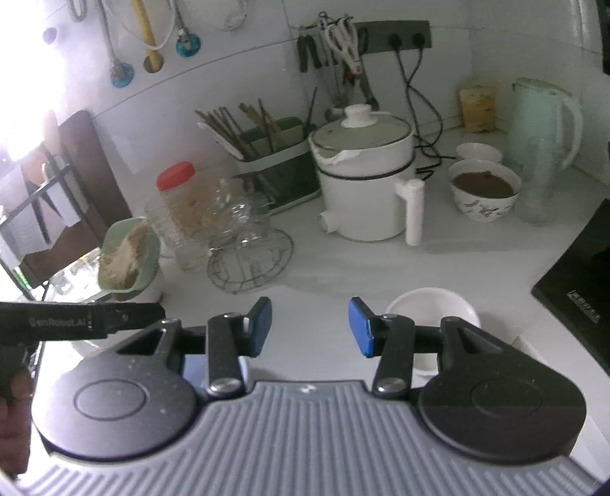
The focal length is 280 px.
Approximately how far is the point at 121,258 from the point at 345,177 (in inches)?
15.28

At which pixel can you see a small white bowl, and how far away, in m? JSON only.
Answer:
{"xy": [479, 153], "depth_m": 0.548}

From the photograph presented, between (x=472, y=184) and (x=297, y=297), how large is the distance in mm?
392

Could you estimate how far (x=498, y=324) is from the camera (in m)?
0.304

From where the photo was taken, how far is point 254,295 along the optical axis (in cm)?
44.7

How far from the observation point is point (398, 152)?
1.262 ft

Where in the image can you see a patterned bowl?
(484, 191)

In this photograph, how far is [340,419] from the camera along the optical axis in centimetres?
4.5

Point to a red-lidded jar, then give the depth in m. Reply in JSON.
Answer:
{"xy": [175, 206], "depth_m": 0.505}

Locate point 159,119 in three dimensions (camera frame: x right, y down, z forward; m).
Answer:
(-0.325, -0.252, 0.509)

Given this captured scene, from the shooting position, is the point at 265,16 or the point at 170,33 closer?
the point at 170,33

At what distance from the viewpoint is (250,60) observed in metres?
0.514

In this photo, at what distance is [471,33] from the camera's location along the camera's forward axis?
62.1cm

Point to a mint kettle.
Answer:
(541, 122)

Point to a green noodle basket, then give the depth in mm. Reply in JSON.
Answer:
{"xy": [128, 260], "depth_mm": 384}

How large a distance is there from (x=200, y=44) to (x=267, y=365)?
1.998 ft

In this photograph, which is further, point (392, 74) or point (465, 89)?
point (465, 89)

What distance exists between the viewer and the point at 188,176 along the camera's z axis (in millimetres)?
532

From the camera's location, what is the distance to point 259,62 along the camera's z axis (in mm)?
523

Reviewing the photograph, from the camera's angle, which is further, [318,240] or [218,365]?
[318,240]

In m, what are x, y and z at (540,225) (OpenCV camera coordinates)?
(0.450, -0.020, 0.410)

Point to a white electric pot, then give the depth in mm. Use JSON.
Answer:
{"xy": [362, 191], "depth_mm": 415}

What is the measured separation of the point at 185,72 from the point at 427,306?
0.621m
